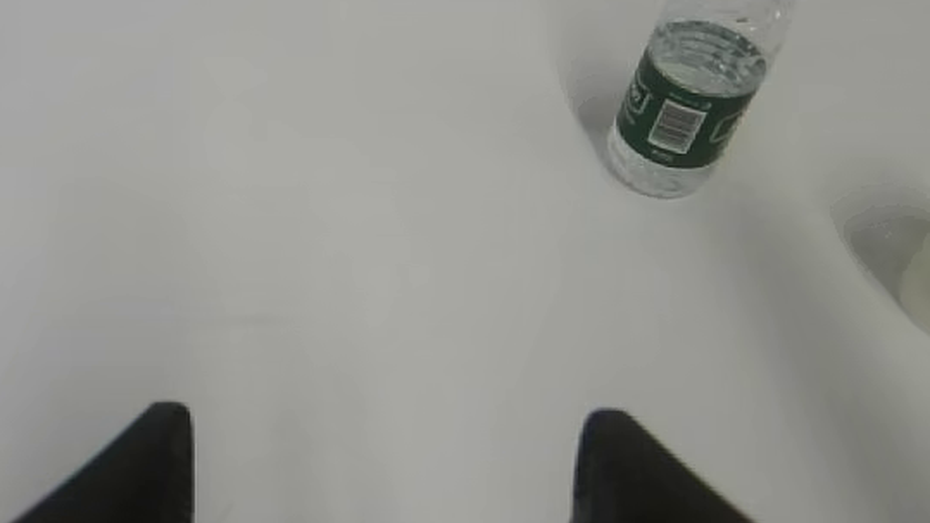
The bottle at <720, 30> lies roughly 34.6 cm from the fingertips.
